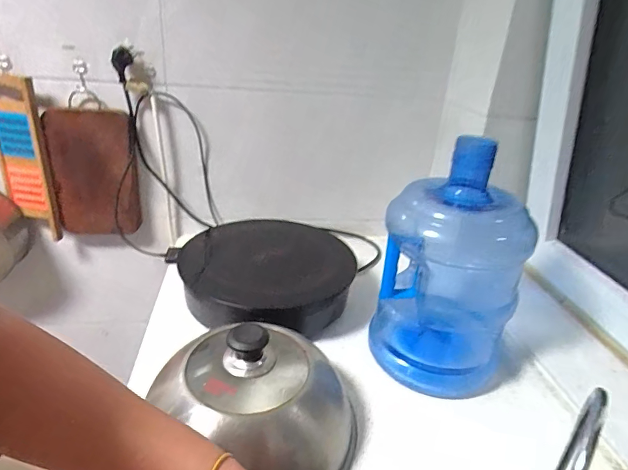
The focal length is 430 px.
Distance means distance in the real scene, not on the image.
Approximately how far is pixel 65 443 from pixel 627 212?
1.16 meters

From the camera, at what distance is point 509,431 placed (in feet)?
2.04

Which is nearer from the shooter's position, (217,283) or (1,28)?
(217,283)

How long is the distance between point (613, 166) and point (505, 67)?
1.044 ft

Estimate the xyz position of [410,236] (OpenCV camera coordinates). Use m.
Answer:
(0.136, 0.003, 0.605)

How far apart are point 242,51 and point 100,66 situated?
0.913ft

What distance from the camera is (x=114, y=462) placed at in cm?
27.1

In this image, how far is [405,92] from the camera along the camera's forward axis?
0.96 m

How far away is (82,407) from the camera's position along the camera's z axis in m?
0.28

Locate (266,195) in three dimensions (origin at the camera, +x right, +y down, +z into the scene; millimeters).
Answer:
(-123, -101, 1110)

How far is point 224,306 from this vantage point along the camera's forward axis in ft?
2.21

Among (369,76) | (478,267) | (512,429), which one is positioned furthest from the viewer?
(369,76)

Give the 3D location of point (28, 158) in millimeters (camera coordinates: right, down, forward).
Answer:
(-585, -157, 881)

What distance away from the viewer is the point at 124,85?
33.78 inches

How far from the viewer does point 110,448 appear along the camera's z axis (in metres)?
0.27

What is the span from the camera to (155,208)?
984 millimetres

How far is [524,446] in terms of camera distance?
61.0 centimetres

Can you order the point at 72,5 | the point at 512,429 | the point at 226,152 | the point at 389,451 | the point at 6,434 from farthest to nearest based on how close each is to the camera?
the point at 226,152
the point at 72,5
the point at 389,451
the point at 512,429
the point at 6,434

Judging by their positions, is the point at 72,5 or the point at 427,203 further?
the point at 72,5

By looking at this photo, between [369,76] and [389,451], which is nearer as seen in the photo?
[389,451]

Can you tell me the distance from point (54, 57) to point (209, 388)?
2.410ft

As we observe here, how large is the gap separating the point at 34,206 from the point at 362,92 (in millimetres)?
759

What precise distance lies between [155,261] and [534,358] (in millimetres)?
812
